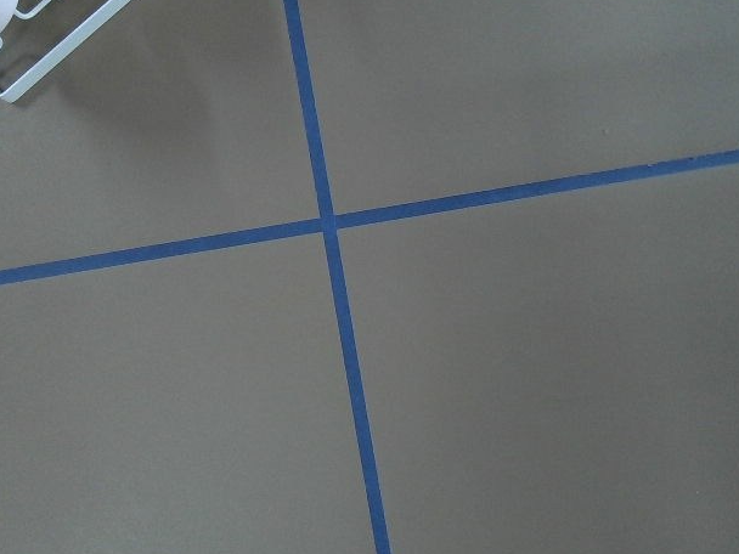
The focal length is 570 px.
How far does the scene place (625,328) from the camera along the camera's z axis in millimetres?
405

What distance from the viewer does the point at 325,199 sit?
398 mm

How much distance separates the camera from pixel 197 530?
397 millimetres

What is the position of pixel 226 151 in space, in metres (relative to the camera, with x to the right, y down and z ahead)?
(-0.100, -0.088, 0.395)

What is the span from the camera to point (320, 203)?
1.305 ft

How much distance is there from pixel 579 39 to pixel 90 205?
1.193 ft

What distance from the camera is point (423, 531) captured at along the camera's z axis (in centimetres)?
40.2

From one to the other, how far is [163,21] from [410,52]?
0.569ft

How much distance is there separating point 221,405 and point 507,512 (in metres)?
0.217

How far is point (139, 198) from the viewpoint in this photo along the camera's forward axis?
39.4cm

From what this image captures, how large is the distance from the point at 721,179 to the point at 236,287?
35.5 centimetres

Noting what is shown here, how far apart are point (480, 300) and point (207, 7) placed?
0.922 feet

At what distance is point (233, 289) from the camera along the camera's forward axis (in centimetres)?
39.6

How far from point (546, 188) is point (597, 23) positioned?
123 millimetres

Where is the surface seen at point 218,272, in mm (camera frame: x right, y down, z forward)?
(-106, -3, 396)

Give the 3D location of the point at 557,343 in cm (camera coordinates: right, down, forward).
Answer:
(13.4, 4.7, 40.4)

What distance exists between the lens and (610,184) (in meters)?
0.404

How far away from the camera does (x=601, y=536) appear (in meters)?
0.406
